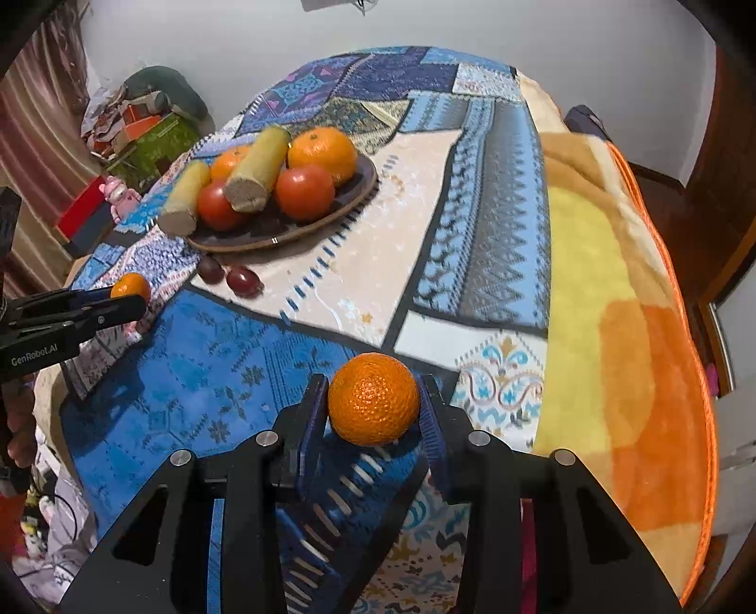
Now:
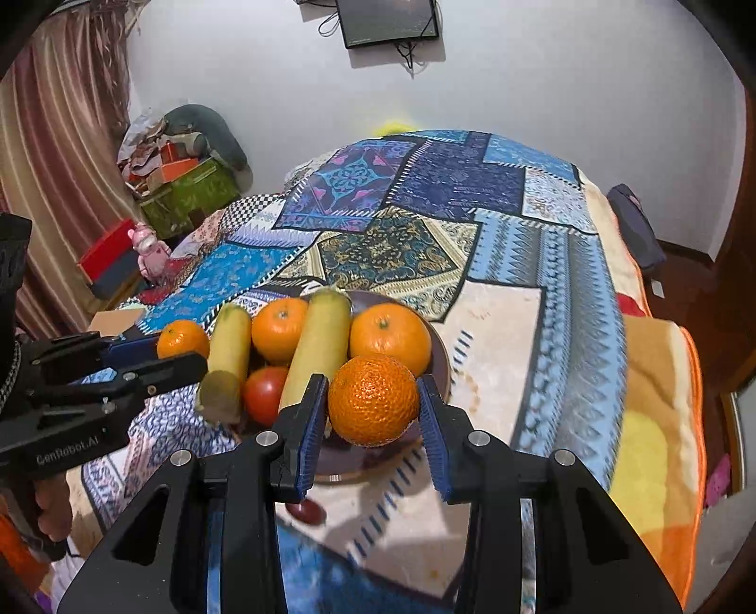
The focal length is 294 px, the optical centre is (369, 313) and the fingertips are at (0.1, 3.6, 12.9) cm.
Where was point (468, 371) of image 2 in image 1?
[393, 173]
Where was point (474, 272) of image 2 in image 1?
[405, 127]
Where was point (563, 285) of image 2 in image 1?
[484, 127]
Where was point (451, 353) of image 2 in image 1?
[379, 168]
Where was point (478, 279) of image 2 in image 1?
[408, 131]
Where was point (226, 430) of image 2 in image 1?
[185, 242]
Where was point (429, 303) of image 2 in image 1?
[363, 147]
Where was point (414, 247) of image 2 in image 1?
[352, 118]
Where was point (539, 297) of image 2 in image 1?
[461, 133]
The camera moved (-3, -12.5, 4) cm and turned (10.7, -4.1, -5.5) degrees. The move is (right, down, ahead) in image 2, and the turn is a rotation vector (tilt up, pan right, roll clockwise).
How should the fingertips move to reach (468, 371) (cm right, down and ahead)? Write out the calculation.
In image 1: (393, 173)
Lens distortion: too large to triangulate
Estimated depth ~ 23.0 cm
Right of the camera ~ 8.2 cm
Down from the camera ~ 4.8 cm
From the fingertips = (right, down, depth) - fingertips = (8.2, 4.8, 23.0) - (0.1, 3.6, 12.9) = (8.1, 1.2, 10.1) cm
Between the fingers? no
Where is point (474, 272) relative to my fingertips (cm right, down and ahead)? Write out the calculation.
In image 1: (405, 127)
Lens distortion: too large to triangulate
Estimated depth ~ 32.5 cm
Right of the camera ~ 12.3 cm
Down from the camera ~ -4.8 cm
From the fingertips = (right, down, depth) - fingertips = (12.3, -4.8, 32.5) - (0.1, 3.6, 12.9) = (12.2, -8.4, 19.6) cm
Between the fingers? no
